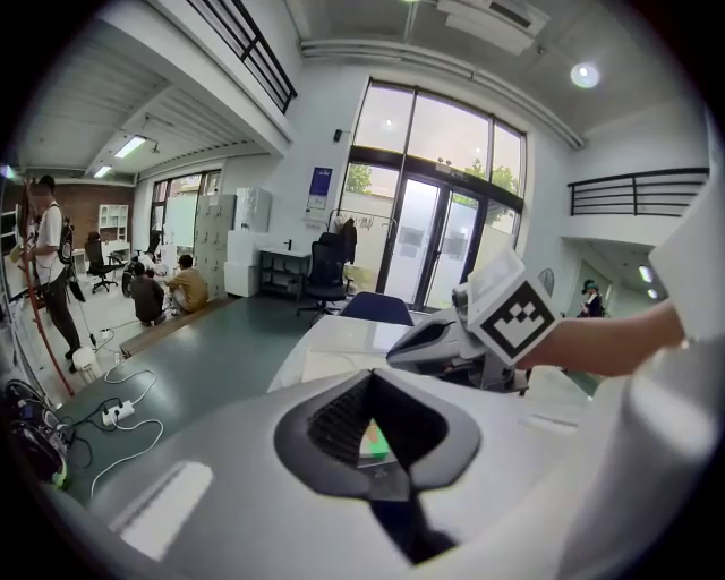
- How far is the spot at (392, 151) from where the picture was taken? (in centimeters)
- Looks like 239.7 centimeters.
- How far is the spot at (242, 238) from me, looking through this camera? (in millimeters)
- Somewhere near 2108 millimeters.
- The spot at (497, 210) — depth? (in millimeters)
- Close to 2575 millimeters.
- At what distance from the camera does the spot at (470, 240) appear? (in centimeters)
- 275.8 centimeters, roughly.
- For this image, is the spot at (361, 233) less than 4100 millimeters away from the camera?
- yes
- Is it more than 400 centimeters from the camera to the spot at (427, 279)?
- no
